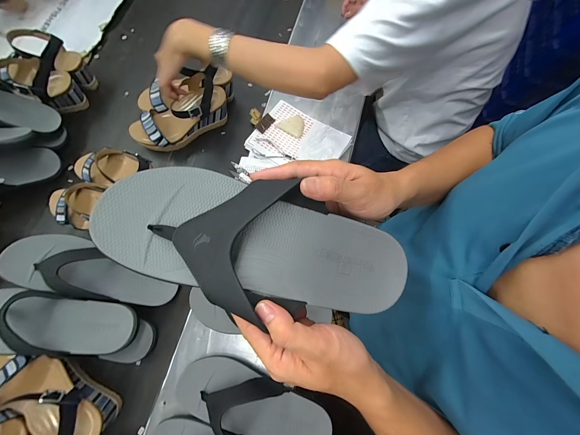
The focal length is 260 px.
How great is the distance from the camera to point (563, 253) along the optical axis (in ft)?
0.515

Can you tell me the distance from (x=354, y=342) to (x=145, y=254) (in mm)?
190

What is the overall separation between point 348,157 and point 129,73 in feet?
2.180

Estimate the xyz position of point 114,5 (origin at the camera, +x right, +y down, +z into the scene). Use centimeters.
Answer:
(-54.8, -66.4, 81.4)

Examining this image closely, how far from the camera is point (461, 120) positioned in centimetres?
63.0

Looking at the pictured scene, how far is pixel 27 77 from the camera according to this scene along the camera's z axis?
24.16 inches

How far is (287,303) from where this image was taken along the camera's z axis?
0.699ft

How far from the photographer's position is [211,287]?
0.193 m

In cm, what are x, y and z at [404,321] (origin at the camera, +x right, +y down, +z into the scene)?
(13.0, 11.9, 28.8)

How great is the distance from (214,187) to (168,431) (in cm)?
47.9

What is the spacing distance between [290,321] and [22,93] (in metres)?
0.810

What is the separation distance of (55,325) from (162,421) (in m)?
0.251

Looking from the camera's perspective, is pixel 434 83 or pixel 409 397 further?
pixel 434 83

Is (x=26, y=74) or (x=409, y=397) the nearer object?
(x=409, y=397)

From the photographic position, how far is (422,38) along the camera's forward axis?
0.414 m

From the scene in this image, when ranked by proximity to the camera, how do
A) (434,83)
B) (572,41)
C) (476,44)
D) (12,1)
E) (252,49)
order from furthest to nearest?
(572,41), (12,1), (434,83), (476,44), (252,49)

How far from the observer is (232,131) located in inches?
26.71

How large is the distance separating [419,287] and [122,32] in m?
1.020

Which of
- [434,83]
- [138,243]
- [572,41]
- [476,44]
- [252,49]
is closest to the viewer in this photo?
[138,243]

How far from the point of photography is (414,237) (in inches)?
12.69

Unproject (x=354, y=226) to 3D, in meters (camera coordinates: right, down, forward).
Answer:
(0.060, 0.009, 0.236)

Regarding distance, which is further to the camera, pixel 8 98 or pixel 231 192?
pixel 8 98

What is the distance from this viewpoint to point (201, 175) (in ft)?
0.781
